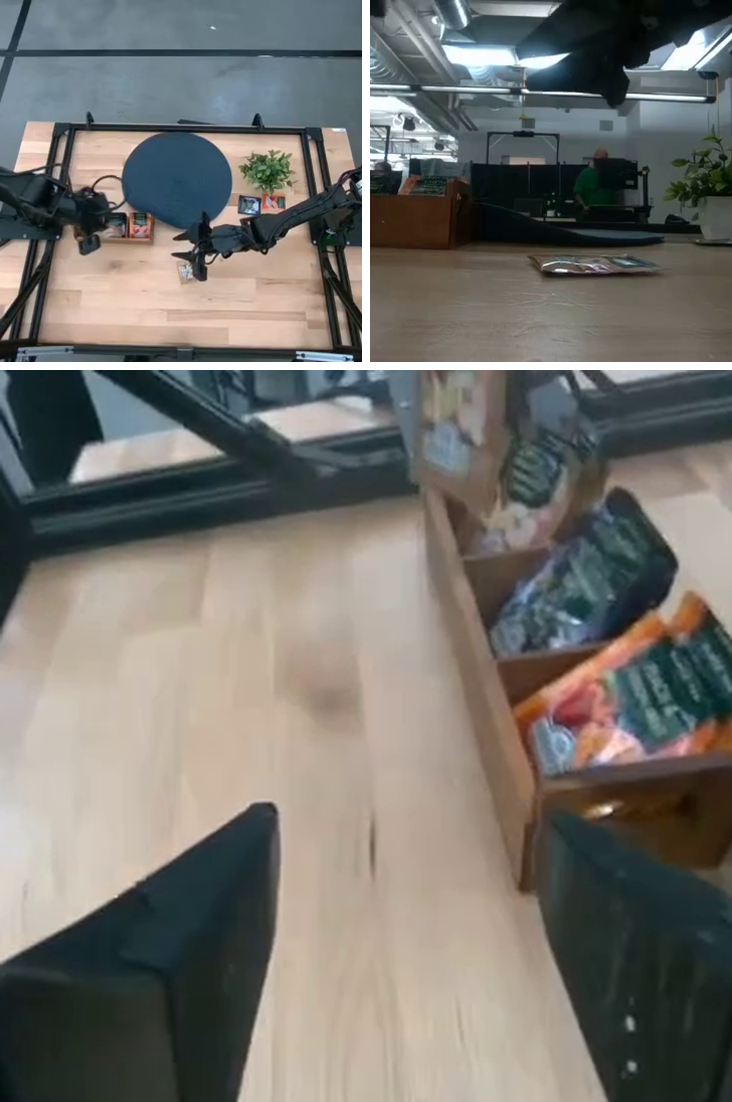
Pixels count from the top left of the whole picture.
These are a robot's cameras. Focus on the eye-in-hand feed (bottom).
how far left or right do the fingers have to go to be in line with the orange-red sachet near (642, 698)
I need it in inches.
right 3.9
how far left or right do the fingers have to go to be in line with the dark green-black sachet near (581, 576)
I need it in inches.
right 3.7
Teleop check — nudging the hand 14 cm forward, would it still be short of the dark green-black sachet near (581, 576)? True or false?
True
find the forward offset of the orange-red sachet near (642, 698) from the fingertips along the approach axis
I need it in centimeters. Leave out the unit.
14.2
